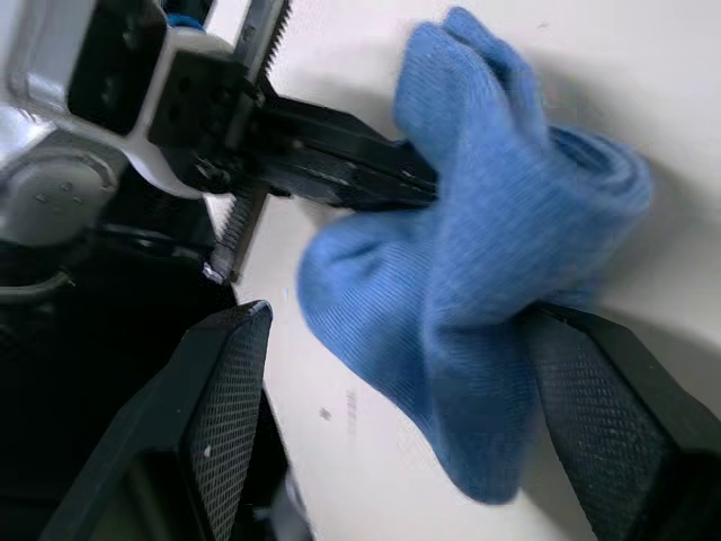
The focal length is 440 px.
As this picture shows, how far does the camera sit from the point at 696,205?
0.288 feet

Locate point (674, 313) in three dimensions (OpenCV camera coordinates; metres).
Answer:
(0.062, 0.008, 0.086)

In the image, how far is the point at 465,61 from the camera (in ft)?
0.298

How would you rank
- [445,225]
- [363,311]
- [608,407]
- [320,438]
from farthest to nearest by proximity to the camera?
[320,438]
[363,311]
[445,225]
[608,407]

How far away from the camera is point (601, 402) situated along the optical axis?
0.227ft

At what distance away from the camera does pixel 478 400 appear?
0.093m

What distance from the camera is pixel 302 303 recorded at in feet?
0.449

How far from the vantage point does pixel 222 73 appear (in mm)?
146

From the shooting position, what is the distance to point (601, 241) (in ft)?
0.233

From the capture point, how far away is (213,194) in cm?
16.7

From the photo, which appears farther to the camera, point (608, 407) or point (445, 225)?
point (445, 225)

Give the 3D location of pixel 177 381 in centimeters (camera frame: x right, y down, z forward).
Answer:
(-2.8, 1.7, 6.7)

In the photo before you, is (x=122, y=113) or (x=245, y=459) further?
(x=122, y=113)

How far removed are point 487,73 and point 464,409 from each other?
6.8 cm

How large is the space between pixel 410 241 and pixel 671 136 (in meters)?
0.065

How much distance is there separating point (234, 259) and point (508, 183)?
0.133m

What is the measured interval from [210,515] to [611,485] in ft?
0.200

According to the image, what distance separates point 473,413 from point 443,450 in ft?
0.036

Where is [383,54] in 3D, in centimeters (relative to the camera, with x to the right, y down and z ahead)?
(1.2, -10.0, 20.1)

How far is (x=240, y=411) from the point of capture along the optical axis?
0.255 ft

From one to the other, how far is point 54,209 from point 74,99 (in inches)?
5.42

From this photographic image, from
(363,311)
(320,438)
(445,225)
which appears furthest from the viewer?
(320,438)

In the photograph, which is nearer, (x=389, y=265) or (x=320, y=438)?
(x=389, y=265)
